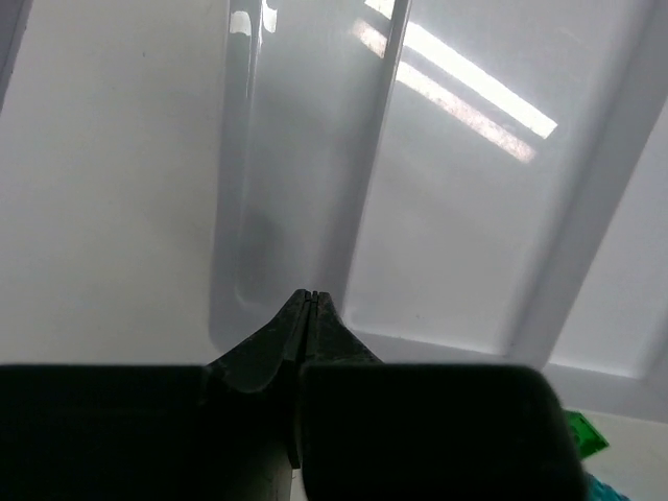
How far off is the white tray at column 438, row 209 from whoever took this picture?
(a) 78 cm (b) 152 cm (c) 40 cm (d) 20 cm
(d) 20 cm
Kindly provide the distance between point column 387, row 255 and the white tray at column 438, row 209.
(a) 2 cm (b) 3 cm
(b) 3 cm
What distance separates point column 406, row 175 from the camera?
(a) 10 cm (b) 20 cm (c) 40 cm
(b) 20 cm
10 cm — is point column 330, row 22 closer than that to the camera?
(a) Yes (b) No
(b) No
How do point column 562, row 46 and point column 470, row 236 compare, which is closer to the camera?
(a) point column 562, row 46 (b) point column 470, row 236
(a) point column 562, row 46
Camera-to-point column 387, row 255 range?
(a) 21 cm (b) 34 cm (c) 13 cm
(a) 21 cm
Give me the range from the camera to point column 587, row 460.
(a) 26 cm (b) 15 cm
(a) 26 cm
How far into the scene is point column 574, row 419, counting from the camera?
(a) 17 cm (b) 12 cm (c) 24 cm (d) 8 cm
(c) 24 cm
